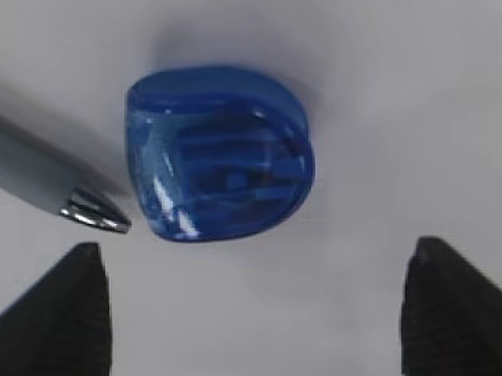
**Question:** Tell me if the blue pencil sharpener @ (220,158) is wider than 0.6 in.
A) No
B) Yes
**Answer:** B

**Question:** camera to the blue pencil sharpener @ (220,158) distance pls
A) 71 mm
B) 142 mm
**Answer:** B

